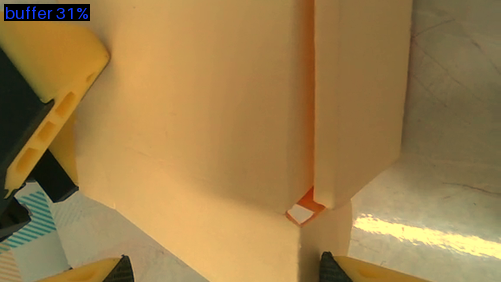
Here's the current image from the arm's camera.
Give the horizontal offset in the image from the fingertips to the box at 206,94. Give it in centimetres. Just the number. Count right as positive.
-0.5
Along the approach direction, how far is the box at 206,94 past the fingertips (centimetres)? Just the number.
2.5
